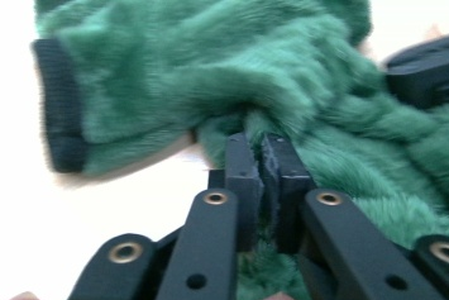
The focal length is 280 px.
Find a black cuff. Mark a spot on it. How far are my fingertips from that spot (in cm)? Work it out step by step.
Where the fingertips would meet: pixel (252, 156), depth ~ 11.2 cm
Black cuff: pixel (68, 146), depth ~ 10.1 cm
Ahead = object depth - fingertip depth = 10.1 - 11.2 = -1.1 cm
Right of the fingertips ~ -6.9 cm
Down from the fingertips ~ -0.4 cm
Straight-line distance = sqrt(ahead**2 + right**2 + down**2) = sqrt((-1.1)**2 + (-6.9)**2 + (-0.4)**2) = 7.0 cm
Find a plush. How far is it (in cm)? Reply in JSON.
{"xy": [219, 67], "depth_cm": 10.3}
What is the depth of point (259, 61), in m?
0.108
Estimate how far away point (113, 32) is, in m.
0.103
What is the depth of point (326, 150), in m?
0.100
